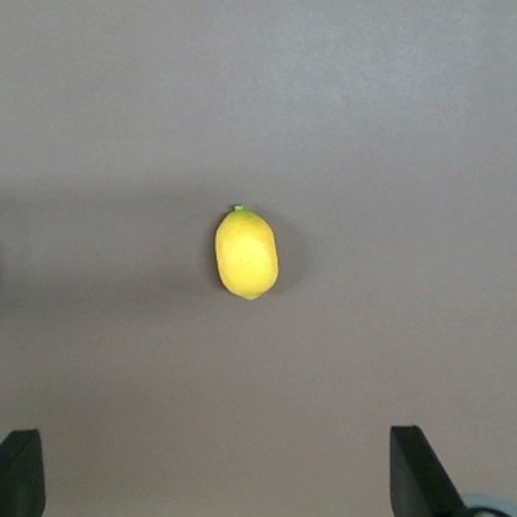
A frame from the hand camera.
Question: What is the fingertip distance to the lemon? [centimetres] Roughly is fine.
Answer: 39 cm

